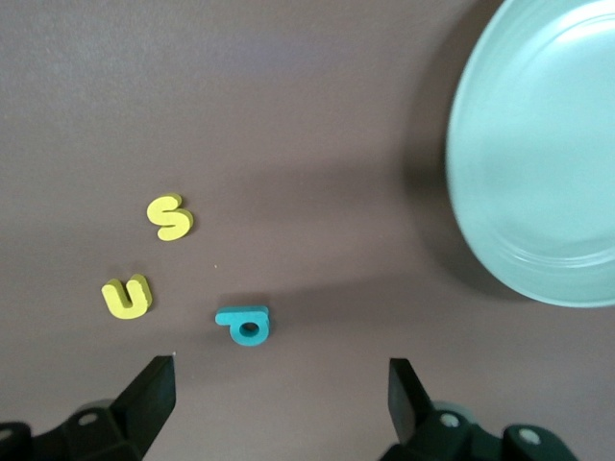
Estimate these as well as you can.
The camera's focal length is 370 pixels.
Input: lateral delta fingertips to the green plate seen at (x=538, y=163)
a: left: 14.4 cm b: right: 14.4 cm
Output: b
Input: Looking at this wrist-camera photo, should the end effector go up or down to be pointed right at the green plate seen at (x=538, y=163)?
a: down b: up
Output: b
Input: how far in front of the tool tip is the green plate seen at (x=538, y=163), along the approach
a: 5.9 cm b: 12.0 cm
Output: a
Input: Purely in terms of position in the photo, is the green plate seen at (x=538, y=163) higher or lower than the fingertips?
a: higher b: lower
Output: a
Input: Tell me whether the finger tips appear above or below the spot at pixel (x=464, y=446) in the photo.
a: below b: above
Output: b
